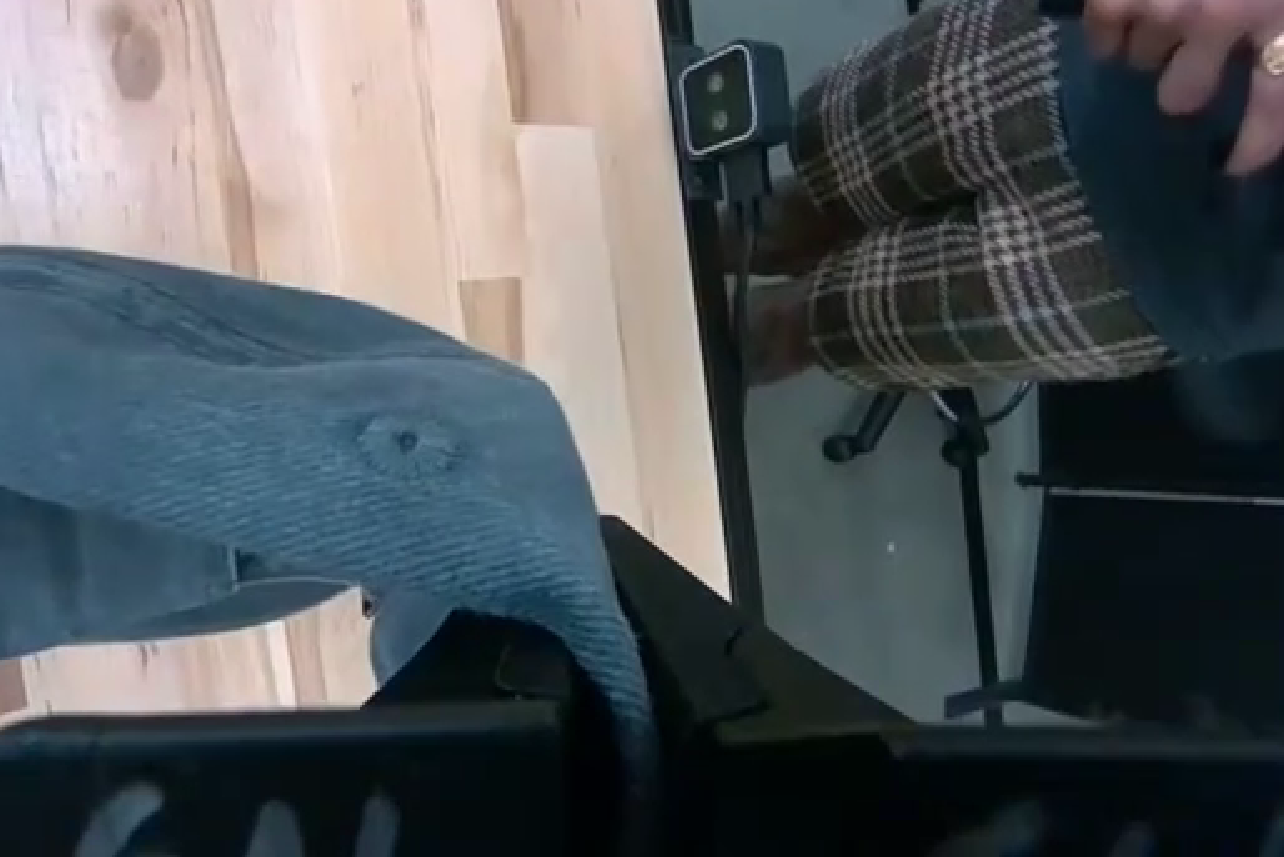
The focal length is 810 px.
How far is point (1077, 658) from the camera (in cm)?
185.4
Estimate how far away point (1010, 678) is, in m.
1.895
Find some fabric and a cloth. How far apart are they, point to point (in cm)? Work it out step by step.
Fabric: at (1210, 236), depth ≈ 59.9 cm
Cloth: at (972, 296), depth ≈ 71.4 cm
Offset in the image plane ≈ 11.9 cm
Depth offset = 71.4 − 59.9 = 11.5 cm
Straight-line distance = √(offset in the image plane² + depth offset²) = √(11.9² + 11.5²) = 16.5 cm
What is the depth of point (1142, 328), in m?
0.641
